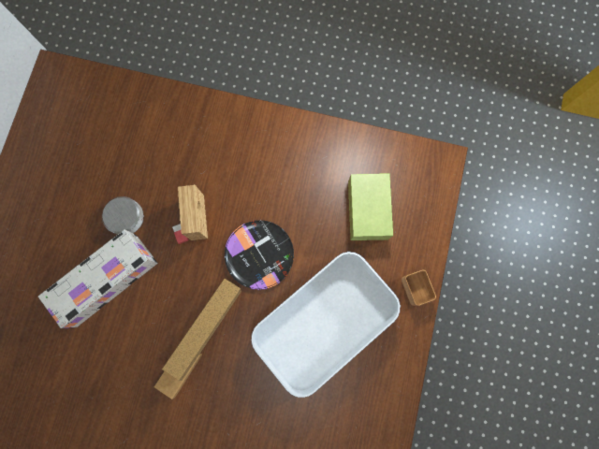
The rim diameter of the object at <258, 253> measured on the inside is 6 in.
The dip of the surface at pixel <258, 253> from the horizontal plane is 0 deg.
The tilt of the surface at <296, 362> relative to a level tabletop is 0 deg.
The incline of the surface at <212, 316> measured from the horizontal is 9 deg.
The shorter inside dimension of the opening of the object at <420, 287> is 2 in.
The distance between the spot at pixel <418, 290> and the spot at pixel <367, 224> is 8 in.
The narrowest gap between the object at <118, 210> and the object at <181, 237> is 3 in.
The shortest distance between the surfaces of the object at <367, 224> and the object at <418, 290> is 4 in.
